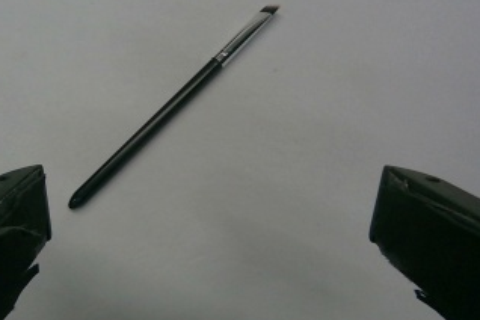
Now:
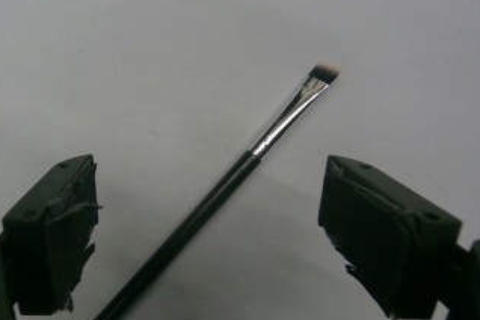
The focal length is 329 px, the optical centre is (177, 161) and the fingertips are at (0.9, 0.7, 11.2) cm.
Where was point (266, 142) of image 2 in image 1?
[228, 52]
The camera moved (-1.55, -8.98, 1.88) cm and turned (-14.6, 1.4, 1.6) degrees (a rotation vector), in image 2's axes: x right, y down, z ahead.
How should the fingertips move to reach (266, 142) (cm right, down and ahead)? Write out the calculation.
Same point in image 1: (228, 52)
Lens distortion: small
With the camera's turn undone = (228, 52) rotated by (14.6, -1.4, -1.6) degrees = (221, -53)
Disparity in y = -53 - 142 = -195 px
Pixels from centre = -53 - 161 = -214 px
Depth = (focal length × move down - pixels from centre × move ahead) / disparity = (329 × (-8.98) - (-214) × 1.88) / (-195) = (-2954.42 - (-402.32)) / (-195) = -2552.1 / (-195) = 13.1 cm
Right of the camera = (x - centre x) × depth / focal length = (266 - 177) × 13.1 / 329 = 3.5 cm
Down from the camera = (y - centre y) × depth / focal length = (142 - 161) × 13.1 / 329 = -0.8 cm
Offset = (right, down, depth) - fingertips = (3.5, -0.8, 13.1) - (0.9, 0.7, 11.2) = (2.6, -1.5, 1.9) cm
Between the fingers? no
